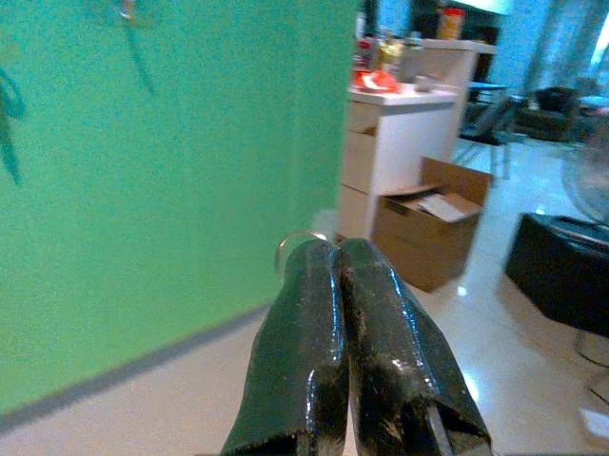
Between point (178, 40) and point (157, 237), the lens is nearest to point (178, 40).
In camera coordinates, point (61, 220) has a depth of 28.6cm.
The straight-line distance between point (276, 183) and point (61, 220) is 20.4cm.
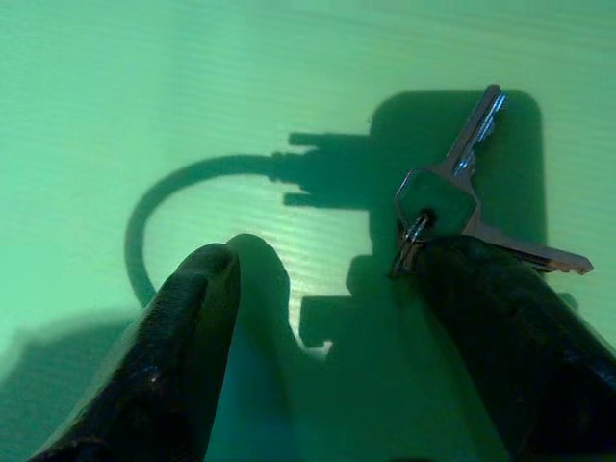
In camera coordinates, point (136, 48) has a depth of 12.1cm.
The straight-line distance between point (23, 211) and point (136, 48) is 6.2cm.
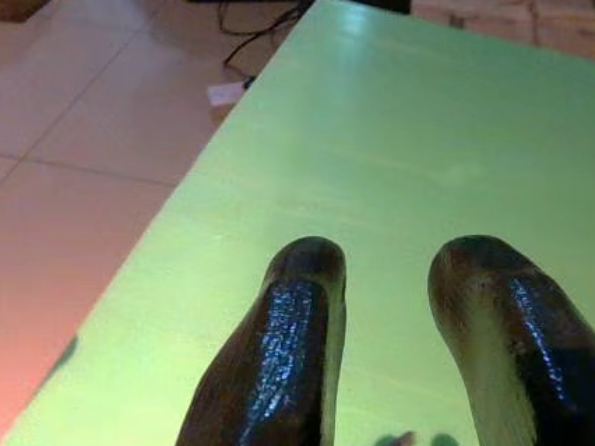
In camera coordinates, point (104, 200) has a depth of 99.7cm.
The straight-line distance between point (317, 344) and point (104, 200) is 98.8cm.
